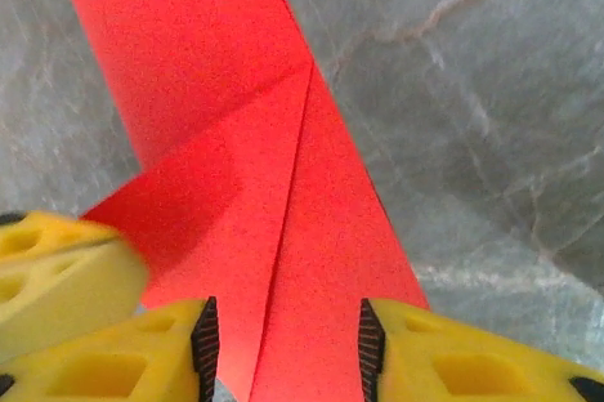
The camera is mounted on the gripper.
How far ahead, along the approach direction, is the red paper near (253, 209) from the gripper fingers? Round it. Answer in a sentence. Measured along the approach axis, the fingertips are short of the red paper near (253, 209) by 0.06 meters.
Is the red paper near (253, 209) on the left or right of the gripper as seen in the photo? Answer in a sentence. With respect to the fingers, the red paper near (253, 209) is located on the left.
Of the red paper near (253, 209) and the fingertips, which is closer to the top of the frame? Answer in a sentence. The red paper near (253, 209) is nearer the top of the frame than the fingertips.
